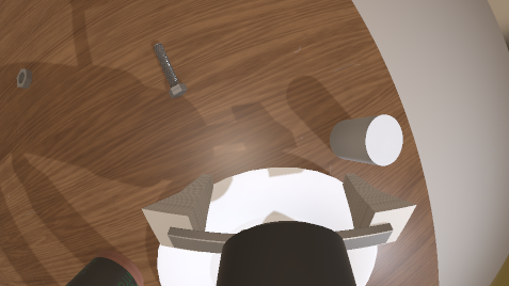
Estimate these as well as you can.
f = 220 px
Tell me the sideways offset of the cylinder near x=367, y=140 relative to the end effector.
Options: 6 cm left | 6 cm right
6 cm right

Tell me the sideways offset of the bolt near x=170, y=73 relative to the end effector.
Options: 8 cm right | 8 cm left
8 cm left

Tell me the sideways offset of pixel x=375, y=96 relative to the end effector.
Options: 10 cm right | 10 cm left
10 cm right

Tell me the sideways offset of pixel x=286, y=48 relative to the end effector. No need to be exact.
1 cm right

